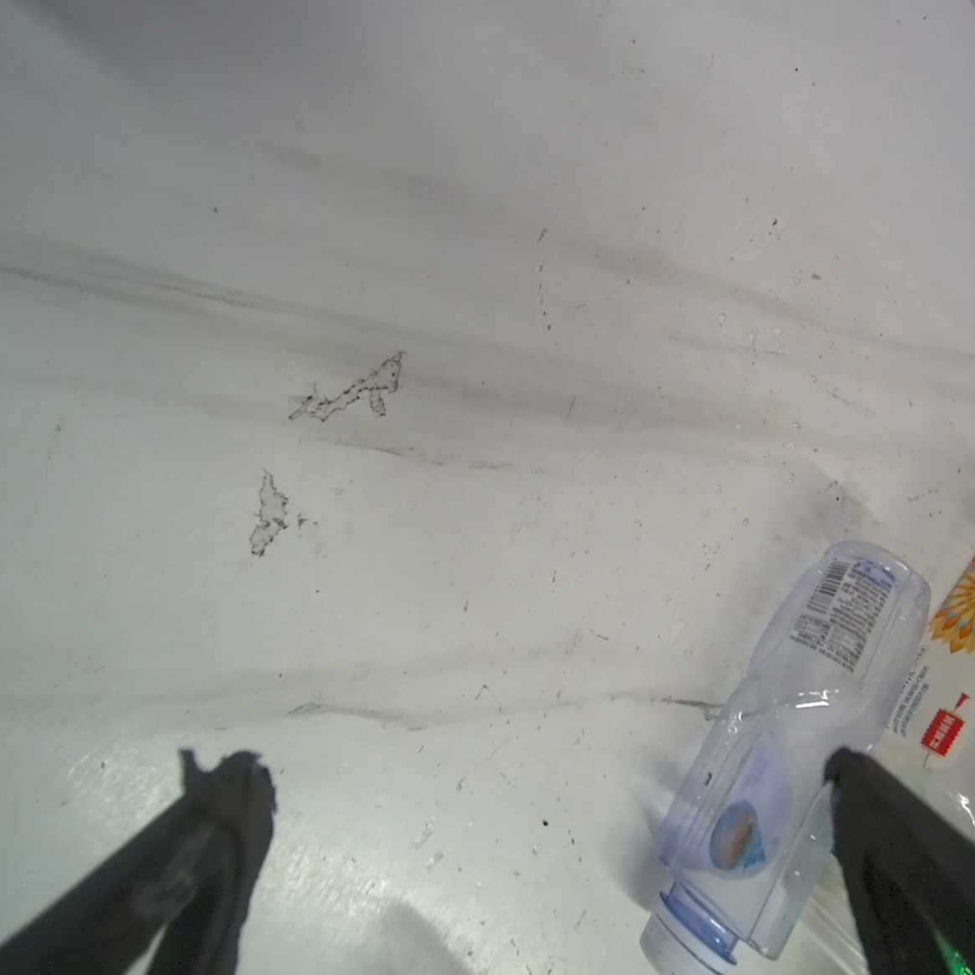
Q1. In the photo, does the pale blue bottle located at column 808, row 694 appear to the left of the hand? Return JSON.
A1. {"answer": false}

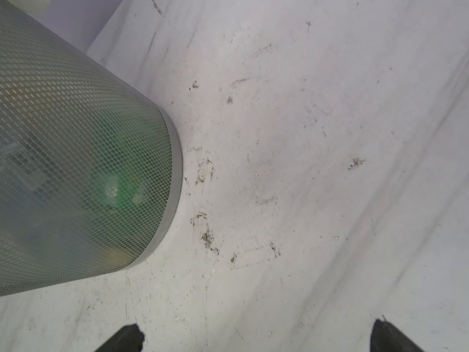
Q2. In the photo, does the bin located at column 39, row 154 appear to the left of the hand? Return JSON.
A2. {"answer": true}

